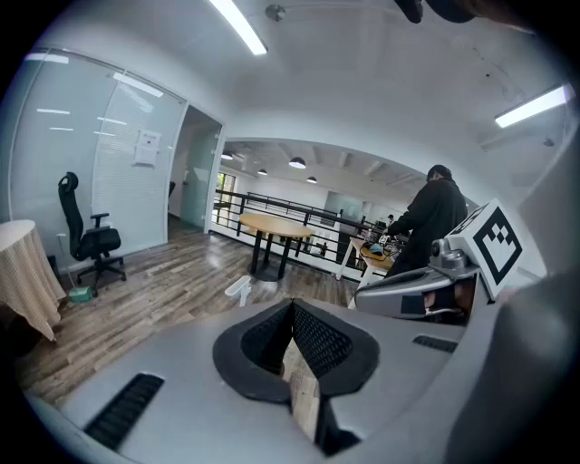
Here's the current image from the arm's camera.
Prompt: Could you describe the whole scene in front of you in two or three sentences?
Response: I'm looking through a fisheye view of a bright indoor space with a wood-look floor, frosted glass walls and a black railing. There is an office chair on the left, a wooden-topped table near the middle, and a person in dark clothes standing at a cluttered table on the right. A gripper with dark, textured fingers fills the lower part of the view.

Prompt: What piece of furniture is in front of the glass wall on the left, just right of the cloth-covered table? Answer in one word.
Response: Chair

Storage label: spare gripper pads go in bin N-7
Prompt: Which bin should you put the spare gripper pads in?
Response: Bin N-7

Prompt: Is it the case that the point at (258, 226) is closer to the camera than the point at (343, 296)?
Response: Yes

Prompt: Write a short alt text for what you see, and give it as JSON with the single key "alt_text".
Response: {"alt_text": "Fisheye view past a gripper into a room with a wood-look floor, glass walls, a wooden-topped table and a person in dark clothes at a cluttered table."}

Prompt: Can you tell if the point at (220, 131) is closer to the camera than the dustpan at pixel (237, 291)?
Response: No

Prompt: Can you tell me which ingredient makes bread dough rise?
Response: Yeast

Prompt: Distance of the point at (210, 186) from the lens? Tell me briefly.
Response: 2.51 metres or so.

